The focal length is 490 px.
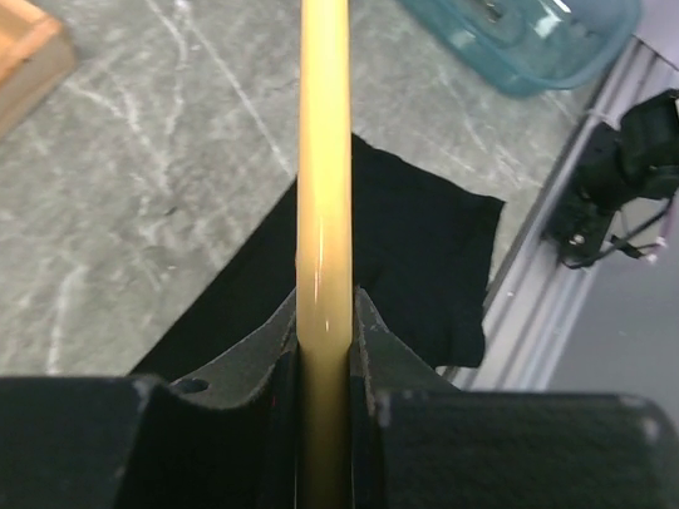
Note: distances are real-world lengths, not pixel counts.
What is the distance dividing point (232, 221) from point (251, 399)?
1.315ft

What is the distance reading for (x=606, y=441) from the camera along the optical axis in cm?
3.2

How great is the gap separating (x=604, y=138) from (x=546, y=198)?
5.22 inches

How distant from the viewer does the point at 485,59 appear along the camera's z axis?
1.863 feet

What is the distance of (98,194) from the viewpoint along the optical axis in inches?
16.86

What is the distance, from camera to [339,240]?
106 millimetres

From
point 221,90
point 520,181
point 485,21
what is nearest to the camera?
point 221,90

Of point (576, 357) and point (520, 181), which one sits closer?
point (576, 357)

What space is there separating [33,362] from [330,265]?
36.8cm

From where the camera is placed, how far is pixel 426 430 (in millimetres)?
33

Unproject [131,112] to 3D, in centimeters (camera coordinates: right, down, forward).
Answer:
(-19.4, -13.3, 45.8)

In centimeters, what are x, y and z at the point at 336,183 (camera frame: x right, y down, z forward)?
(-0.1, -1.6, 10.8)

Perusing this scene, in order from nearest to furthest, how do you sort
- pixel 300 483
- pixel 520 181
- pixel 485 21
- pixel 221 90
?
pixel 300 483
pixel 221 90
pixel 520 181
pixel 485 21

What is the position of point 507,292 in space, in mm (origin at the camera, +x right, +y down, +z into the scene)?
(175, 40, 506)

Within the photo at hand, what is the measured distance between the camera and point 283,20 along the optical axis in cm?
53.3

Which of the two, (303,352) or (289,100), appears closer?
(303,352)

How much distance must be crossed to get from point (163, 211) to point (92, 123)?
10.5cm

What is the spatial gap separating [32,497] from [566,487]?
0.03 metres

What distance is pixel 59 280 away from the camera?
0.40 m

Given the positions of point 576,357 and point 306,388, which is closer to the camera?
point 306,388

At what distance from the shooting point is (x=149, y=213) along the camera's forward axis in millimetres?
435

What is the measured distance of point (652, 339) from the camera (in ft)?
1.76

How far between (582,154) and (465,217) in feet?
0.65
